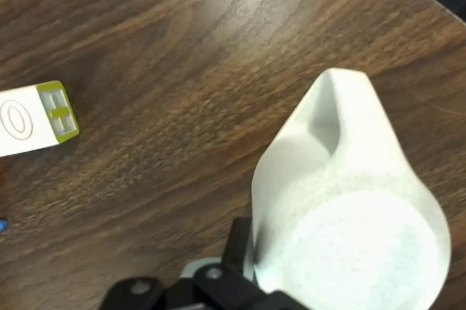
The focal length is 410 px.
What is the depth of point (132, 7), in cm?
22.4
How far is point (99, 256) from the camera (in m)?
0.262
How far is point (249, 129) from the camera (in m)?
0.248
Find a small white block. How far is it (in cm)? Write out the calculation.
Pixel: (25, 119)
Endpoints: (19, 88), (32, 150)
Apparent size = √((32 - 19)² + (150 - 88)²) = 63 px
Physical size ≈ 3.1 cm
Depth = focal length × physical size / apparent size = 410 × 3.1 / 63 = 20.2 cm
